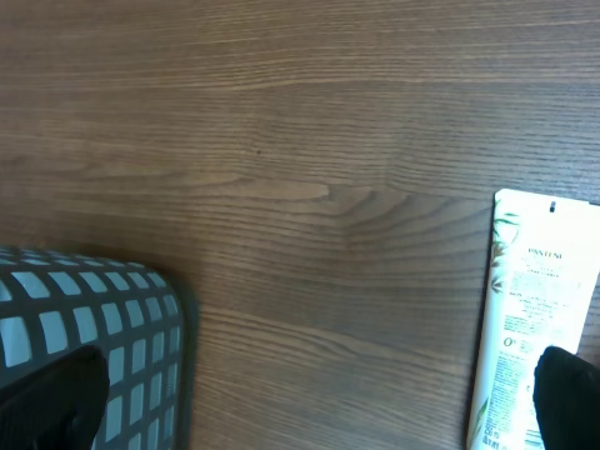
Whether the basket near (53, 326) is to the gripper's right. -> Nope.
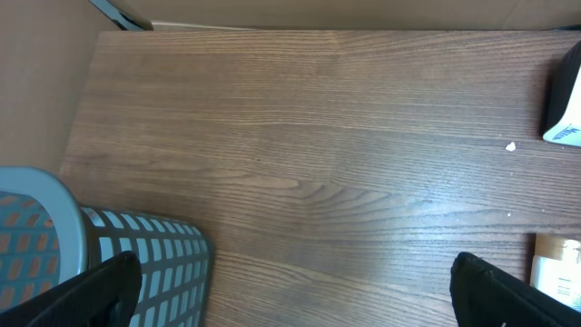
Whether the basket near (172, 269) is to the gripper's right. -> Nope.
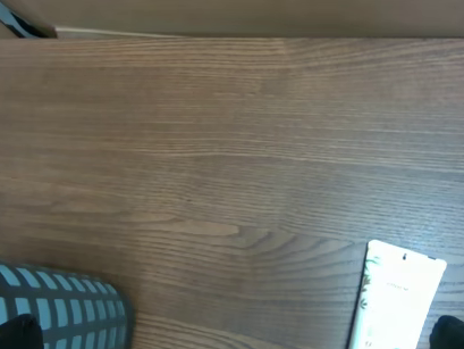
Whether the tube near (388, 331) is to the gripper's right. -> Yep.
